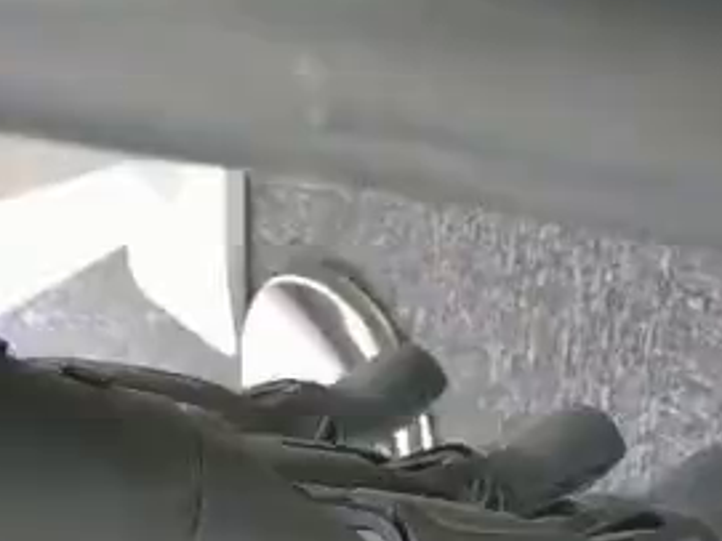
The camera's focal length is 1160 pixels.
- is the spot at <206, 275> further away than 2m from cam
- no
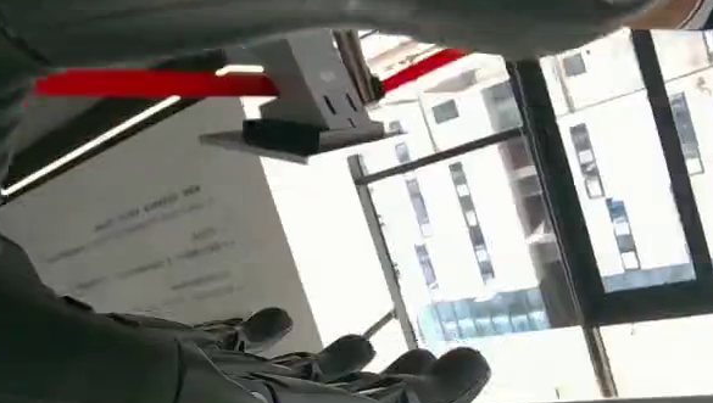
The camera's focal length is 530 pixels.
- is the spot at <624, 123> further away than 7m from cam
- no
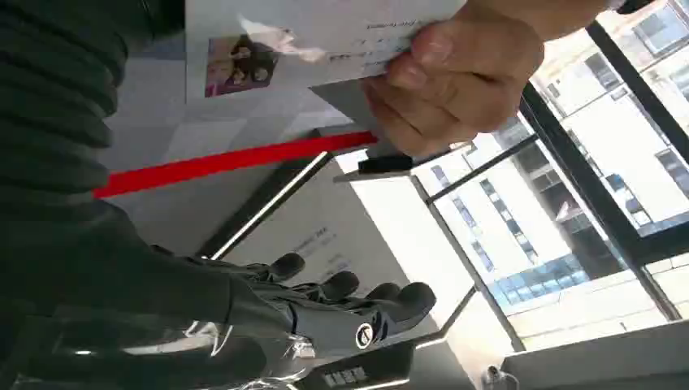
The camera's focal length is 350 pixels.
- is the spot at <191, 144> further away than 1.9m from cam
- yes
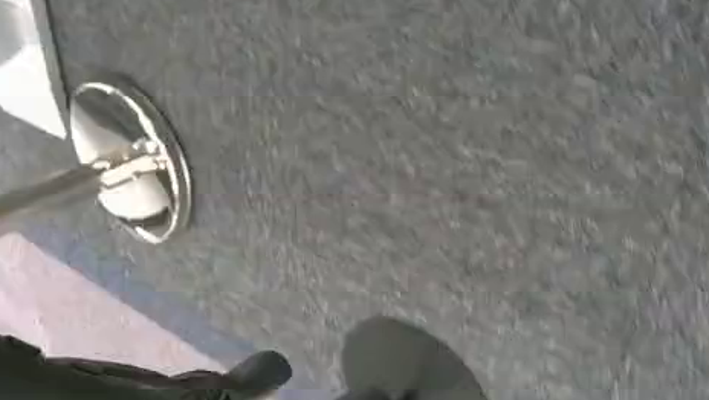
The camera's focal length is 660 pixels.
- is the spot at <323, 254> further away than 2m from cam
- no
